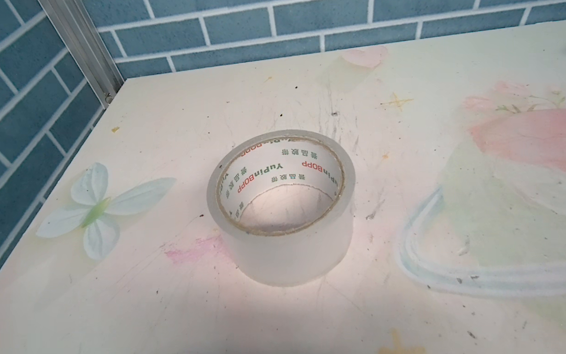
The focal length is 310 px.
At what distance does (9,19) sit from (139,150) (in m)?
0.200

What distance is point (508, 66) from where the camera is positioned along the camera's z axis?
1.056 feet

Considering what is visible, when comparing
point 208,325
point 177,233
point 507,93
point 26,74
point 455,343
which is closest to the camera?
point 455,343

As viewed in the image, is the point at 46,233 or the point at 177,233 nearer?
the point at 177,233

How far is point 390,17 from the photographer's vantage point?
41.0 centimetres

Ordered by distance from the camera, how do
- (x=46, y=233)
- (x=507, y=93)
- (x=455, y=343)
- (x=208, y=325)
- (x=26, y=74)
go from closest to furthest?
(x=455, y=343)
(x=208, y=325)
(x=46, y=233)
(x=507, y=93)
(x=26, y=74)

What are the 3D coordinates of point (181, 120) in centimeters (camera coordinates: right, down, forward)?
(-11.3, -5.8, 34.8)

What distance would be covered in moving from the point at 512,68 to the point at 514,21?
0.137 metres

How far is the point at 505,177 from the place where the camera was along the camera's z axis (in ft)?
0.754

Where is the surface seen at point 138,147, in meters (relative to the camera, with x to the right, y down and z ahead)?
(-0.151, -0.027, 0.325)

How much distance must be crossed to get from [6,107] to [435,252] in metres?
0.424

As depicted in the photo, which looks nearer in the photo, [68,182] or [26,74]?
[68,182]

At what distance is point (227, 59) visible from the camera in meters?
0.456

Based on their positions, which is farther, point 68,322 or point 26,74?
point 26,74

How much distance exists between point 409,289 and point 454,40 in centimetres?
30.8

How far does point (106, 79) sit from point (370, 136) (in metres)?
0.389

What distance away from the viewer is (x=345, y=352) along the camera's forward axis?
167mm

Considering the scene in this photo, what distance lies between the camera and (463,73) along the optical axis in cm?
32.6

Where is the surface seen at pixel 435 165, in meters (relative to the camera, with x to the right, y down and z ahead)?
(0.121, -0.008, 0.248)

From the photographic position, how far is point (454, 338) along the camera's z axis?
0.164m

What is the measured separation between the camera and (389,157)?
10.26 inches

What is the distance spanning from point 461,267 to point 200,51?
0.412 meters

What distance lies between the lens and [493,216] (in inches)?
8.24
